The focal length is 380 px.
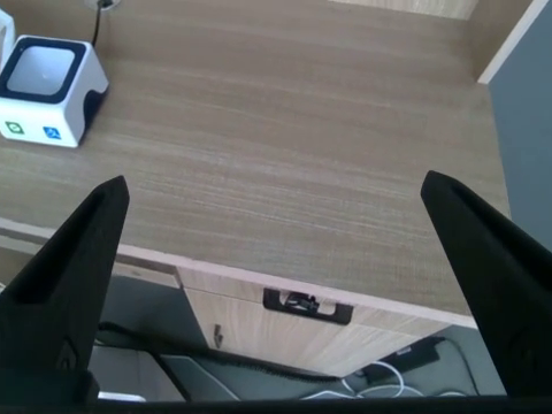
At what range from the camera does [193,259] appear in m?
0.380

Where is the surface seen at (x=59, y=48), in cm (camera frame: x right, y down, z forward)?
(-25.3, -18.5, 41.7)

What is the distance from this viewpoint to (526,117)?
5.169ft

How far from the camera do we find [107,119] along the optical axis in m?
0.458

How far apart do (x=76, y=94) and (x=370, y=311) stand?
42.4 centimetres

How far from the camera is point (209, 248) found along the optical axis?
386 mm

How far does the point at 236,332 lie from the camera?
0.689 metres

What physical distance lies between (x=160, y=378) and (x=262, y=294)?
65.6 centimetres

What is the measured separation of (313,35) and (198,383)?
887mm

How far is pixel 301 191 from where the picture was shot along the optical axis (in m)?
0.436

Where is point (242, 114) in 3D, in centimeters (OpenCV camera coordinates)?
(-4.4, -12.0, 48.5)

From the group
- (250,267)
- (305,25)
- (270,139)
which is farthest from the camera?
(305,25)

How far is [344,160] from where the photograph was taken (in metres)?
0.467

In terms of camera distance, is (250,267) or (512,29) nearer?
(250,267)

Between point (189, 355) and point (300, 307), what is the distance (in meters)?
0.690

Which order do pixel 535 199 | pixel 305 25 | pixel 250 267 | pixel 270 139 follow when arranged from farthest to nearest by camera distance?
1. pixel 535 199
2. pixel 305 25
3. pixel 270 139
4. pixel 250 267

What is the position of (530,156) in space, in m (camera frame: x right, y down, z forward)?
(0.944, -0.186, 1.473)

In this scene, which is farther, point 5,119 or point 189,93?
point 189,93

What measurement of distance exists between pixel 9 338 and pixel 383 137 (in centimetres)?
48.1

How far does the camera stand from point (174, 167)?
433 millimetres

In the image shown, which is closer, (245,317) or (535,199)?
(245,317)

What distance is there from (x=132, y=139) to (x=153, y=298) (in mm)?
715

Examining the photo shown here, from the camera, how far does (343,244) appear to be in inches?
16.18
